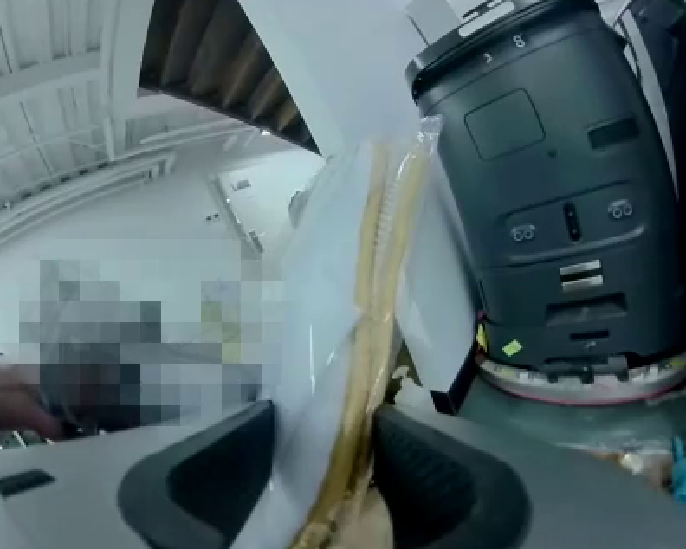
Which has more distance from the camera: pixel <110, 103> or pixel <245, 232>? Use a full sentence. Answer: Comparing pixel <245, 232> with pixel <110, 103>, the object at greater depth is pixel <245, 232>.
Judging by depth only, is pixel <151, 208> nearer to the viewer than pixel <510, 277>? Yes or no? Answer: No
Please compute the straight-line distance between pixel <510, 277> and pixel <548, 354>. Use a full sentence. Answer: Pixel <510, 277> and pixel <548, 354> sit about 0.25 meters from each other.
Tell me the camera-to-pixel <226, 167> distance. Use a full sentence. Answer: From where the picture was taken, pixel <226, 167> is about 3.25 meters away.
